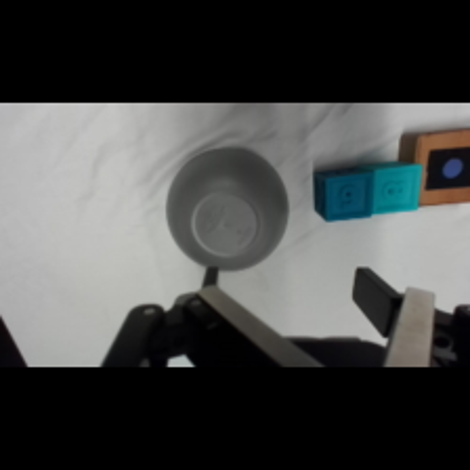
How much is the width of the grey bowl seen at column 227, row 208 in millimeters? ~155 millimeters
